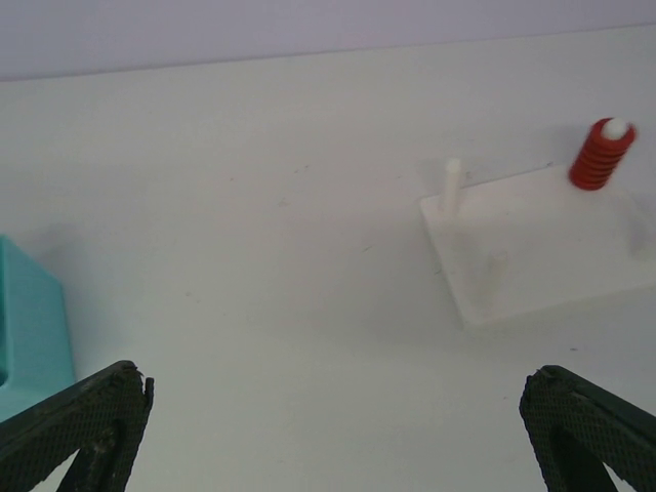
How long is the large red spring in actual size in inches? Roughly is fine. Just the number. 2
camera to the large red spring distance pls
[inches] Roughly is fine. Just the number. 11
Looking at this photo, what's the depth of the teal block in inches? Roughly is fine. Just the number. 12
